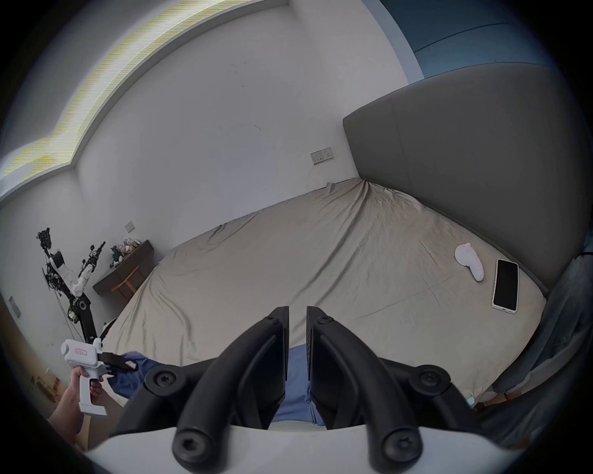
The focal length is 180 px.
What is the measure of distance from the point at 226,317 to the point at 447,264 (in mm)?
679

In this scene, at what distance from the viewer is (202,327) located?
48.7cm

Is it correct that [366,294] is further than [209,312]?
No

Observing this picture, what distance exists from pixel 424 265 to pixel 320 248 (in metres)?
0.373

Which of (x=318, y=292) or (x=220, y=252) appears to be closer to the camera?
(x=318, y=292)

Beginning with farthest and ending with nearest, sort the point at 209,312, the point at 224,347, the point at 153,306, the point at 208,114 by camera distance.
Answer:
the point at 208,114 → the point at 153,306 → the point at 209,312 → the point at 224,347

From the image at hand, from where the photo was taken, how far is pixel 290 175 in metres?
1.372

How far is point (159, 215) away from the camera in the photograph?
1.427 m

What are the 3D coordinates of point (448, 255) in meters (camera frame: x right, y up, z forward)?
(0.437, -0.052, 0.378)

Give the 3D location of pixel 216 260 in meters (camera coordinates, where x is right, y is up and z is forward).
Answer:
(-0.443, -0.128, 0.912)

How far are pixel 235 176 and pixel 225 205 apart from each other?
273mm

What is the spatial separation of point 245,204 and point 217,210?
0.269 metres

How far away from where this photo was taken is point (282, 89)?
3.424 feet

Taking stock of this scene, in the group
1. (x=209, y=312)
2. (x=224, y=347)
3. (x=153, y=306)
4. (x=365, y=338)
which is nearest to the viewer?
(x=365, y=338)

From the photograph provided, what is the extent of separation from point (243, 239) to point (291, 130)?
0.908 meters

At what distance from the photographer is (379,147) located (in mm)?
808

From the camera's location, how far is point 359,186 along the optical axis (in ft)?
3.740

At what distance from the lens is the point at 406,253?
460 mm

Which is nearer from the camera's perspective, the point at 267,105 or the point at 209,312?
the point at 209,312

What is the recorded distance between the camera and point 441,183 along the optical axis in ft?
1.542

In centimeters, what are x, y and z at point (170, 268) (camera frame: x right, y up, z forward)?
(-95.3, -23.8, 110.0)

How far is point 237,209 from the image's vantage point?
4.827 feet

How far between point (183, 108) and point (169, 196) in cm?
81.7
